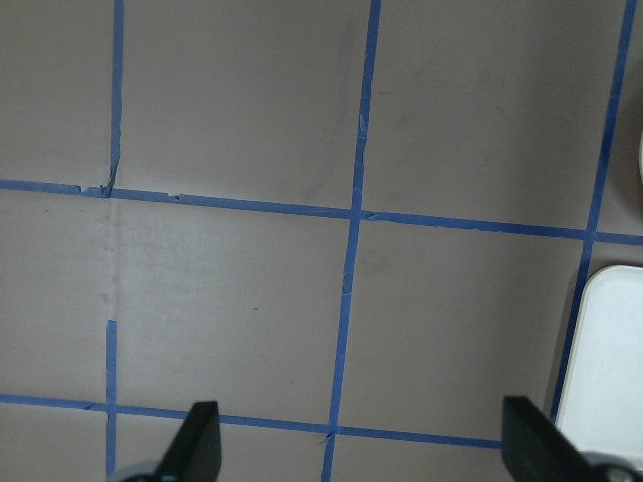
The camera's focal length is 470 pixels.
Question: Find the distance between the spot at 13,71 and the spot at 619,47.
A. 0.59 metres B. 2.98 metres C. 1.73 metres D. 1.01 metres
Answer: A. 0.59 metres

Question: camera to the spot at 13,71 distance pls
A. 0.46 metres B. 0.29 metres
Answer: A. 0.46 metres

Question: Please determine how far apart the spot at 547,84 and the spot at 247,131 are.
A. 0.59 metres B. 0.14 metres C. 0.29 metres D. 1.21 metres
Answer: C. 0.29 metres

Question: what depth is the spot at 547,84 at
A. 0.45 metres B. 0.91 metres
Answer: A. 0.45 metres

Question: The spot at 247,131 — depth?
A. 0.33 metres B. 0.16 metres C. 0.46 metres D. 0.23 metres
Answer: C. 0.46 metres

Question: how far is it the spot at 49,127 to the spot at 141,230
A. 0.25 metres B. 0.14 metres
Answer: B. 0.14 metres

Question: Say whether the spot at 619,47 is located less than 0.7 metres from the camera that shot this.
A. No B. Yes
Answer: B. Yes

